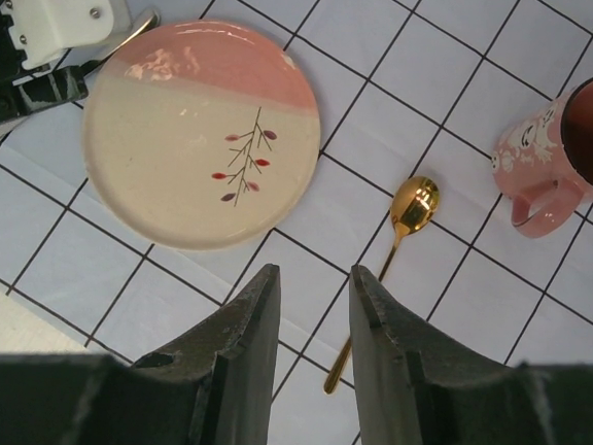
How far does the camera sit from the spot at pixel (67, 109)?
41.1 cm
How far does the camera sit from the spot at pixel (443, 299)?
40.0 cm
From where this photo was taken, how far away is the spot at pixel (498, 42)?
42.0 cm
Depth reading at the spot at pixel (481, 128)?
41.3 cm
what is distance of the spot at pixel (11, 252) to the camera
40.0 cm
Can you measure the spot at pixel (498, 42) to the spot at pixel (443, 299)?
25.4 cm
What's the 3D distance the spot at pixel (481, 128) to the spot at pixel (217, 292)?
28.9 cm
